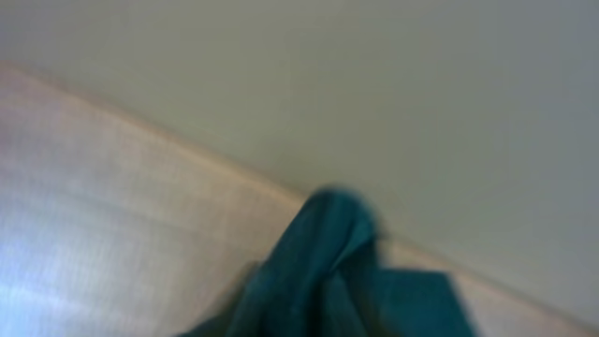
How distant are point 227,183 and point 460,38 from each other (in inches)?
10.38

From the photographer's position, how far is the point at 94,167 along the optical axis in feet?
0.96

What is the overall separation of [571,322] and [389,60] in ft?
1.91

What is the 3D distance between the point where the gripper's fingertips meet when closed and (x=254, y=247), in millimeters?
236

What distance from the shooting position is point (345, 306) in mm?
65

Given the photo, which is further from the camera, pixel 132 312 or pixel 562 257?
pixel 562 257

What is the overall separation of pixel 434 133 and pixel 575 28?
117mm

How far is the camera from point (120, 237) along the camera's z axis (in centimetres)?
26.9

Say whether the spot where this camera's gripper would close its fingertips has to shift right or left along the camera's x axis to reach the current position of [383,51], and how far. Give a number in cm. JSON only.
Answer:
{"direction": "right", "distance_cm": 6.5}

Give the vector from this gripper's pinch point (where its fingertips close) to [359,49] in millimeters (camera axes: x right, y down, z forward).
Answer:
(47, -127, 139)

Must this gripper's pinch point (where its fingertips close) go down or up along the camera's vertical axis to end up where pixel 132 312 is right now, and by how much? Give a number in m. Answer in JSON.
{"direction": "down", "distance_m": 0.082}

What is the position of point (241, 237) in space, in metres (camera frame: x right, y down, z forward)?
(-0.062, 0.072, 0.322)

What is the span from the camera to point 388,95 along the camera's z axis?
0.859 feet

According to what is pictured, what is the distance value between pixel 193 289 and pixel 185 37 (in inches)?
8.73

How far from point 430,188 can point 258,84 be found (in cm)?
22.1

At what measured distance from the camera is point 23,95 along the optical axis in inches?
11.80

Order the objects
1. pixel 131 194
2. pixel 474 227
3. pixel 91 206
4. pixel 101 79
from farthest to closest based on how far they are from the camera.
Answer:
pixel 474 227, pixel 101 79, pixel 131 194, pixel 91 206

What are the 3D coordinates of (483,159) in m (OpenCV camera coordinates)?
(0.180, -0.009, 0.296)

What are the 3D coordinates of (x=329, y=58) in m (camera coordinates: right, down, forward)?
(0.024, -0.090, 0.246)

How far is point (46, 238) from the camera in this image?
0.24 meters

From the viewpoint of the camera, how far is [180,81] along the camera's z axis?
0.30 metres

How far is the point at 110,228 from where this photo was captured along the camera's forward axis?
0.27 meters

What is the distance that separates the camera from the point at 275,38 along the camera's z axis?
0.24 meters

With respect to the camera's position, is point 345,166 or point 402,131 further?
point 345,166

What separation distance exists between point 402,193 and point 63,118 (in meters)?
0.38

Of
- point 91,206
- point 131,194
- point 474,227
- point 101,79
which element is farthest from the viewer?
point 474,227

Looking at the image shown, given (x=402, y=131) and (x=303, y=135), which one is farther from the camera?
(x=303, y=135)
